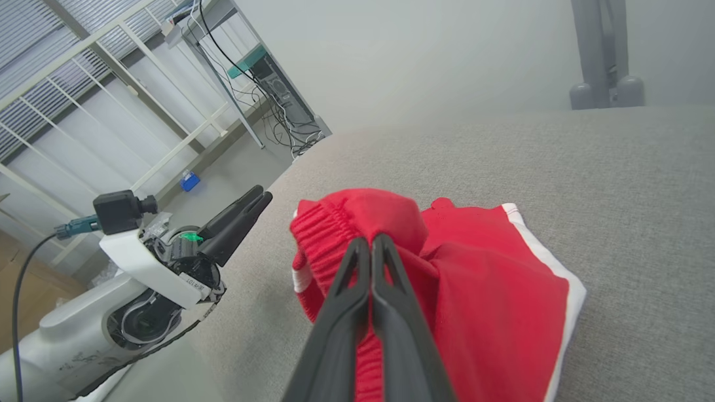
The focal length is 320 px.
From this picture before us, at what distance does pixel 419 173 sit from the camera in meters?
0.434

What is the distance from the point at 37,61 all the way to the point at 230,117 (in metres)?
1.102

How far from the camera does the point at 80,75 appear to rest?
201.0 centimetres

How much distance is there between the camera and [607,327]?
7.83 inches

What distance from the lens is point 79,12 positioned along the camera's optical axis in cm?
192.6

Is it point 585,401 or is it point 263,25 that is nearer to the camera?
point 585,401

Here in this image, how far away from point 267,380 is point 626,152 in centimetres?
42.3

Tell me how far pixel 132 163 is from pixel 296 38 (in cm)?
182.5

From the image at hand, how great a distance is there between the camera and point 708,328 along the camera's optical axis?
0.171m

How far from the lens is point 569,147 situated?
0.332 metres

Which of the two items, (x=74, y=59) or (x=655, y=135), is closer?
(x=655, y=135)

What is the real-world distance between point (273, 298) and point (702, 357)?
1.321ft

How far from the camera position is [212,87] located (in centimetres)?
239.0

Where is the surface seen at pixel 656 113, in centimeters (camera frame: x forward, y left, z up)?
(31.8, -30.7, 9.0)

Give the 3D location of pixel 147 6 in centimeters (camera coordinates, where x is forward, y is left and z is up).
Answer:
(210.0, 133.8, 123.7)

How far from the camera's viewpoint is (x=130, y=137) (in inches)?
87.25

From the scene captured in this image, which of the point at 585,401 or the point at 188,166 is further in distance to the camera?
the point at 188,166

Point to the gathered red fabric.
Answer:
(473, 297)
